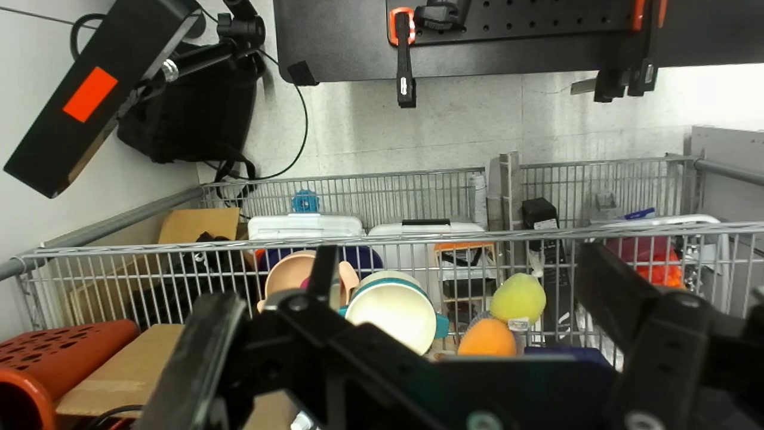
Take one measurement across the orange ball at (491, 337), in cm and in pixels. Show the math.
Physical size ≈ 6.2 cm
Edge pixels: (463, 336), (514, 338)
Size in pixels = √((514 - 463)² + (338 - 336)²) = 51 px
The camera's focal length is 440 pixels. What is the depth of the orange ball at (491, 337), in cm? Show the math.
Depth = focal length × physical size / size in pixels = 440 × 6.2 / 51 = 53.5 cm
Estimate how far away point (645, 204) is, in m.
1.191
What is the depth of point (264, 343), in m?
0.110
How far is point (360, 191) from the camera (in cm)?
130.1
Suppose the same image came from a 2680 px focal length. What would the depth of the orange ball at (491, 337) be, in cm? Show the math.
Depth = focal length × physical size / size in pixels = 2680 × 6.2 / 51 = 325.8 cm
